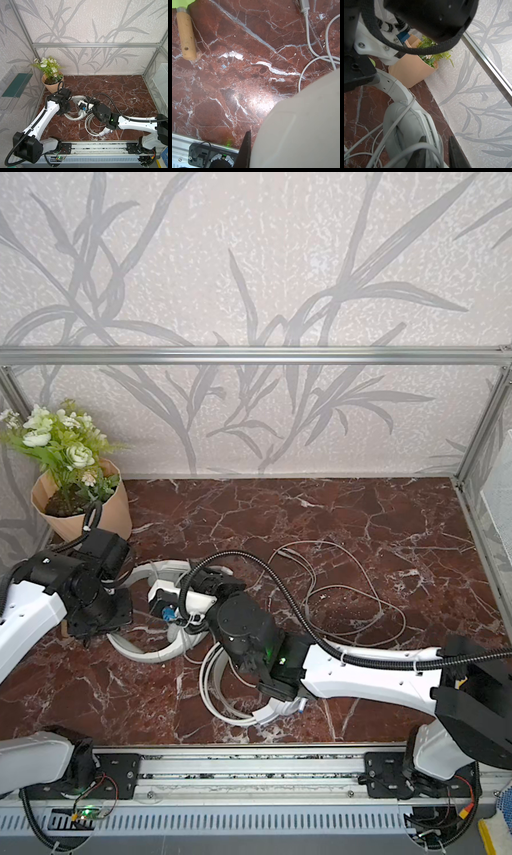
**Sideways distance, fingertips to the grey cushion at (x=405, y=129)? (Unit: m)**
Left 0.036 m

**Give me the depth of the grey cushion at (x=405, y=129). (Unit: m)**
Approximately 0.117 m

